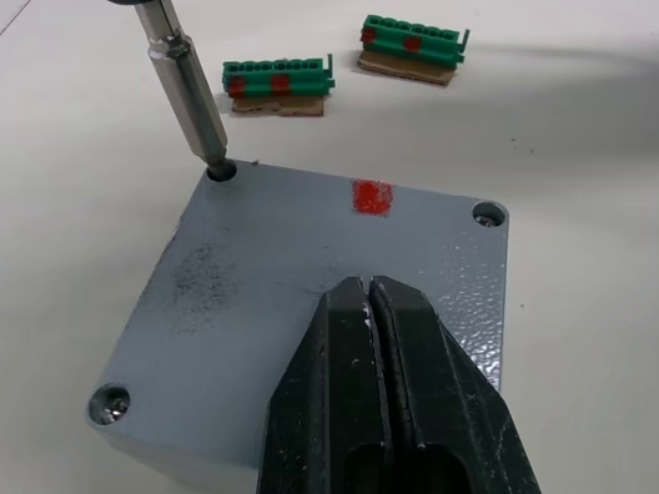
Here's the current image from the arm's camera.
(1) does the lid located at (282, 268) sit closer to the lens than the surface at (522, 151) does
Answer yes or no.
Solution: yes
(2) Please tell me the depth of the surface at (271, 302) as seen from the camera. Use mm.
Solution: 102 millimetres from the camera.
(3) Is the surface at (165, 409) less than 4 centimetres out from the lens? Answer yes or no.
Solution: no
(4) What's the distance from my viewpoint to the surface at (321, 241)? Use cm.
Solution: Around 11.1 centimetres.
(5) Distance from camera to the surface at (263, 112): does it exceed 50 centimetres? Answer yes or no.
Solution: no
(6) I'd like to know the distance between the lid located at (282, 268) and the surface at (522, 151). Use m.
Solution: My estimate is 0.144 metres.
